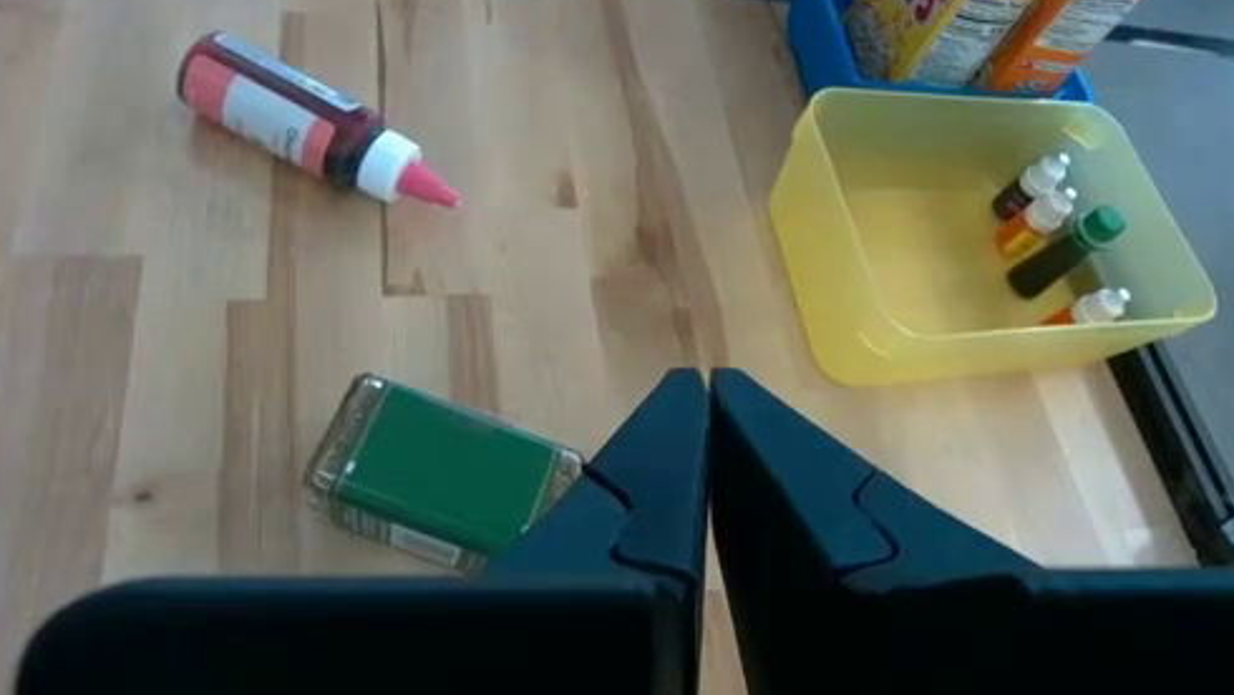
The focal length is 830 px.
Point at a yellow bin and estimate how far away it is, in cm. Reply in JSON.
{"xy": [852, 300], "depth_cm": 33.4}
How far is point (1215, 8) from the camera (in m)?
2.023
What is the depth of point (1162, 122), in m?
1.747
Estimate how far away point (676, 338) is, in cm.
36.0
